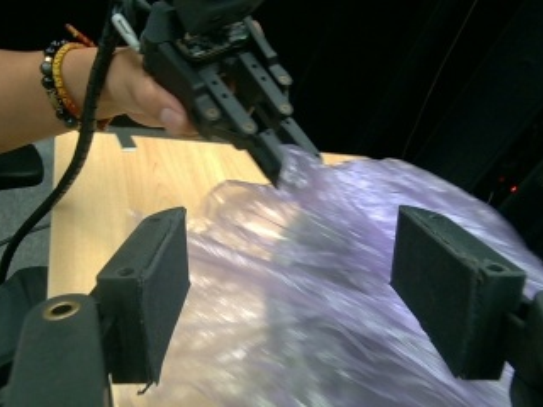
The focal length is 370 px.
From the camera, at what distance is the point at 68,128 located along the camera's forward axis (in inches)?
12.39

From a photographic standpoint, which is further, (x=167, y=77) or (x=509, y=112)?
(x=509, y=112)

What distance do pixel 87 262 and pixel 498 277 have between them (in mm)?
377

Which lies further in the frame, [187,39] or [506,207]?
[506,207]

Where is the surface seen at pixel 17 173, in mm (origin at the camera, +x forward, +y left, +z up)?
(408, 289, 34)

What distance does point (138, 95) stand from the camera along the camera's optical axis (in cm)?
22.9

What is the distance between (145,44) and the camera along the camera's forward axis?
209 millimetres

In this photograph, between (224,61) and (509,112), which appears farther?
(509,112)

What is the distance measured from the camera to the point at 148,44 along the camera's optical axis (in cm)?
20.7

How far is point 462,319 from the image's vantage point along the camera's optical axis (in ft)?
0.240

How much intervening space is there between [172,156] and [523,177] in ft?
4.909

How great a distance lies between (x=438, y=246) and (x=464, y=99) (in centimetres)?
161.0

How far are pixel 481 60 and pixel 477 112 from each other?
19.4 centimetres

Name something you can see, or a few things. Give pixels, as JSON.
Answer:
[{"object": "bag", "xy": [341, 280]}]

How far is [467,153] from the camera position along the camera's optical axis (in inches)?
60.47

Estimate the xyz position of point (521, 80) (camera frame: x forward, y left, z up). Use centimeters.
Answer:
(137.3, -91.5, 45.1)

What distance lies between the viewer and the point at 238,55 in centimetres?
23.0

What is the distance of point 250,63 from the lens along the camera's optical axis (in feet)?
0.757
